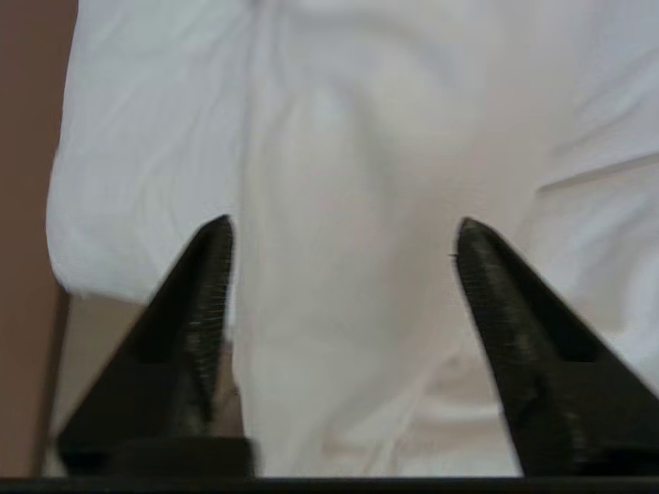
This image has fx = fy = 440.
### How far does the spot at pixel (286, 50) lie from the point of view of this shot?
0.42 metres

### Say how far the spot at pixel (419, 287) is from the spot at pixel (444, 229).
0.05 metres

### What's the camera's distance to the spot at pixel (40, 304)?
1.26 metres

